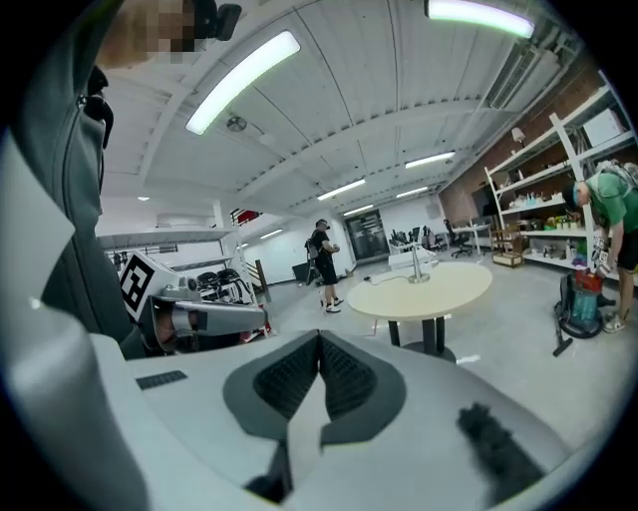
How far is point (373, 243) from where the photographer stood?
5.53m

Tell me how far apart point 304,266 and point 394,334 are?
4.49 meters

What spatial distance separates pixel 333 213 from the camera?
5.41m

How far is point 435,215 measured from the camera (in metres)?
5.04

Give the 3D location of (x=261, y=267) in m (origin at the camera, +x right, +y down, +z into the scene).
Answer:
(-2.270, 0.418, 5.437)

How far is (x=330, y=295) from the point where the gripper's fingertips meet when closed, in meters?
3.08

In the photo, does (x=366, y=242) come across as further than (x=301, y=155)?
Yes

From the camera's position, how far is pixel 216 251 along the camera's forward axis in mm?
4435

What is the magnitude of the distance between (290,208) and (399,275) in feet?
14.63

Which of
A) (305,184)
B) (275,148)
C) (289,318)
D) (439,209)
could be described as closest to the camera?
(275,148)

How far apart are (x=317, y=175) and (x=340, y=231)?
2.47m

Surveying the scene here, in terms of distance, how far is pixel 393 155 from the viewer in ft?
9.80

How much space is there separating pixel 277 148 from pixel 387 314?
246.9 cm

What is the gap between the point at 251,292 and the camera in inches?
88.14

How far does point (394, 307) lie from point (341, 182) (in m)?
4.12

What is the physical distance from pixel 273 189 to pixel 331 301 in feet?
9.75

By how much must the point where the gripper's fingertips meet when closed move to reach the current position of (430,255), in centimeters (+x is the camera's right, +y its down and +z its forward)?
(133.0, -6.5, 150.3)

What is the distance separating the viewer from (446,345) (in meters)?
1.06

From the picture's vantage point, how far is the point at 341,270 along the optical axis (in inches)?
211.26

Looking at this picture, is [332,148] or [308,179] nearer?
[332,148]

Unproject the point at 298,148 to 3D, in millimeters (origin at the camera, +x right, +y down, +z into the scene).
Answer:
(-397, -1854, 2225)

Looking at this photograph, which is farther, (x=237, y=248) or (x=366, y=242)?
(x=366, y=242)

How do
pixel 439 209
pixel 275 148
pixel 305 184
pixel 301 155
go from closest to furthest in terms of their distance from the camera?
pixel 275 148 < pixel 301 155 < pixel 305 184 < pixel 439 209

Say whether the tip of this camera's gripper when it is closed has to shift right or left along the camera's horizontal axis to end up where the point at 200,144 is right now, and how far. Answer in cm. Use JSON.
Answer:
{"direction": "left", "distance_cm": 160.1}

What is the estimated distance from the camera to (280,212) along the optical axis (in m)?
4.47

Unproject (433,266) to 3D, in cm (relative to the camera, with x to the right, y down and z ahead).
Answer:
(73.8, 6.7, 86.5)

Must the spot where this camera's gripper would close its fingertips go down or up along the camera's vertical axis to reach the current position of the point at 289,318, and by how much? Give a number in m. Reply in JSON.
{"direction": "down", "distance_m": 1.245}
